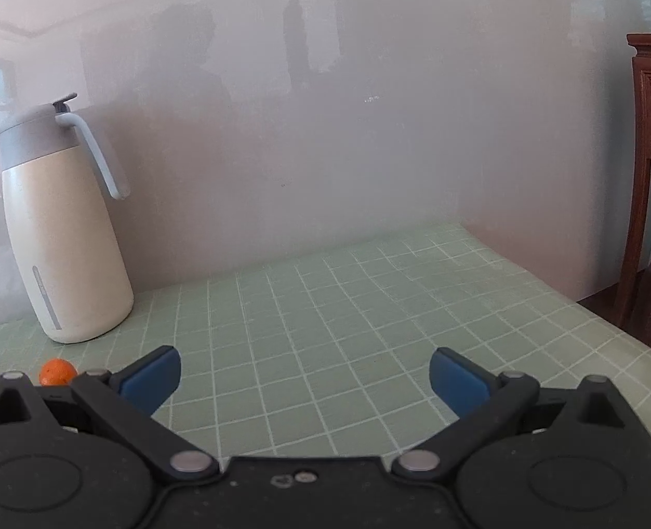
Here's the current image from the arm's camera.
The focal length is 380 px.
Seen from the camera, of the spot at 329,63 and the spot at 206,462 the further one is the spot at 329,63.
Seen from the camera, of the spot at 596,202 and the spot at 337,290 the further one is the spot at 596,202.
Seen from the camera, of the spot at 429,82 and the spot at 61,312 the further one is the spot at 429,82.
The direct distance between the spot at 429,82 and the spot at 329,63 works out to 15.3 cm.
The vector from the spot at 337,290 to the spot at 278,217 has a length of 14.8 cm.
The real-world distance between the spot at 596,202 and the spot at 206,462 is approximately 89.4 cm.
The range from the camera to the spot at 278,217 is 51.6 cm.
